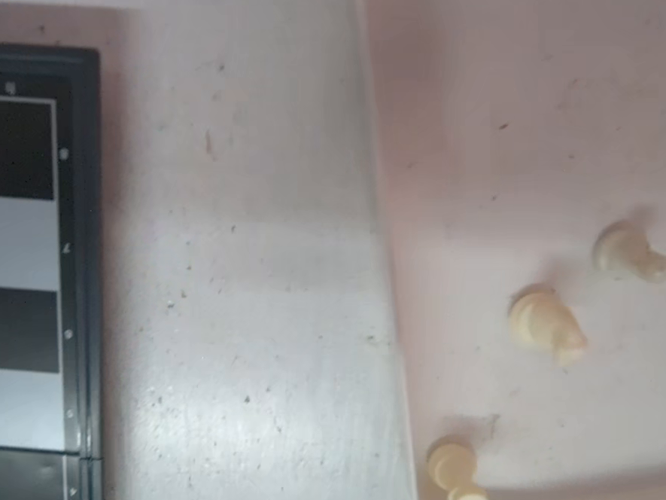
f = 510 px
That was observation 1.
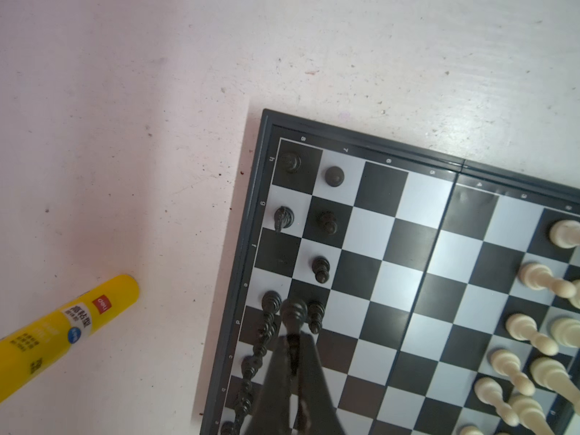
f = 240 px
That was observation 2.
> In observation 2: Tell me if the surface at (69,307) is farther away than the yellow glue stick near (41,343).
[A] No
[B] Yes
[B] Yes
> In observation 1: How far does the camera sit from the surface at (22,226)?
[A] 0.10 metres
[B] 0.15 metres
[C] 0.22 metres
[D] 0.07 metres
[B] 0.15 metres
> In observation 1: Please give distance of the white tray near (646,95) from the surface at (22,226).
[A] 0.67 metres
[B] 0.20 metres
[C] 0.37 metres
[B] 0.20 metres
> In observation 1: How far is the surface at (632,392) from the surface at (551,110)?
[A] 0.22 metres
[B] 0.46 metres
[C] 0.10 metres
[C] 0.10 metres
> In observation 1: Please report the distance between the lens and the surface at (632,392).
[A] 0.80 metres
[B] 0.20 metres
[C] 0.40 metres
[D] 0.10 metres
[B] 0.20 metres
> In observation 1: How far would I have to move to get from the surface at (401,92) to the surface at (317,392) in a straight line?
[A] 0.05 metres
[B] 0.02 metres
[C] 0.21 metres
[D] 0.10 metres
[D] 0.10 metres
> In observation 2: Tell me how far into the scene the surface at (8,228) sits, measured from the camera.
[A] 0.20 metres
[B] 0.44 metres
[A] 0.20 metres
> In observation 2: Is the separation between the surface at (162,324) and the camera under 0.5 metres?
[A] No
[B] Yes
[B] Yes
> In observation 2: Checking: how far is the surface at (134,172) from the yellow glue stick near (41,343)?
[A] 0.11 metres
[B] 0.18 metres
[A] 0.11 metres
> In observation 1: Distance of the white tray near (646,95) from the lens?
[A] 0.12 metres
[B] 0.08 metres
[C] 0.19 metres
[C] 0.19 metres
